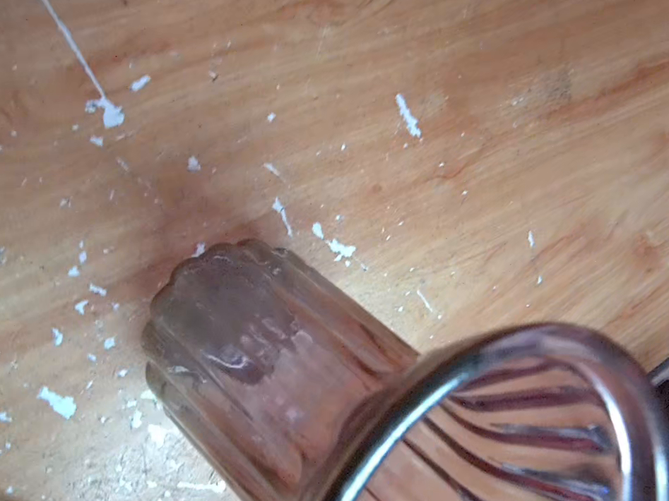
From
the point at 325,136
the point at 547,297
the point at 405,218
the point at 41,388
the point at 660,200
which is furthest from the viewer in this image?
the point at 660,200

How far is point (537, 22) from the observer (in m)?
0.352

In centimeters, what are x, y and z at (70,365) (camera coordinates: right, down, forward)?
(-13.7, 5.7, 24.2)

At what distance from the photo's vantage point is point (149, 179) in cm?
25.1

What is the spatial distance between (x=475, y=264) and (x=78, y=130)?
26.4 cm

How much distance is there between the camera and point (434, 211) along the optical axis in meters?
0.330

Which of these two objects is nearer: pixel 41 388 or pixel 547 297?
pixel 41 388

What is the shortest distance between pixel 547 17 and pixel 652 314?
27.6 centimetres

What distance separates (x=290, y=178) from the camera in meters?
0.284

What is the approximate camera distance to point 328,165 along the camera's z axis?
0.293 metres

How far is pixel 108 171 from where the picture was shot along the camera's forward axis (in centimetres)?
24.2

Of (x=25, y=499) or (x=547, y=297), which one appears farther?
(x=547, y=297)

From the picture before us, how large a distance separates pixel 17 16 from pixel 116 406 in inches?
7.11

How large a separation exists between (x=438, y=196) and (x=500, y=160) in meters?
0.059

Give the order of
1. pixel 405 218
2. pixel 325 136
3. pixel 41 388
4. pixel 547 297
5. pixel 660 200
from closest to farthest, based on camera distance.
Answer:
pixel 41 388, pixel 325 136, pixel 405 218, pixel 547 297, pixel 660 200

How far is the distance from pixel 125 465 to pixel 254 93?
20.7 centimetres

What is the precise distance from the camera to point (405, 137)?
31.5 cm

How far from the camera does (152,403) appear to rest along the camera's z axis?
0.261 meters

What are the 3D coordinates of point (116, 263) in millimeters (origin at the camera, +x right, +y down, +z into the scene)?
(-113, 7, 247)

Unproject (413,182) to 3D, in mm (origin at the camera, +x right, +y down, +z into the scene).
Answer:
(52, -41, 321)

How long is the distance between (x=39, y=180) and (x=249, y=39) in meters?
0.126

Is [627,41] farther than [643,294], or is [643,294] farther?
[643,294]

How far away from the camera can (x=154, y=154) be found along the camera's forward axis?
0.824ft
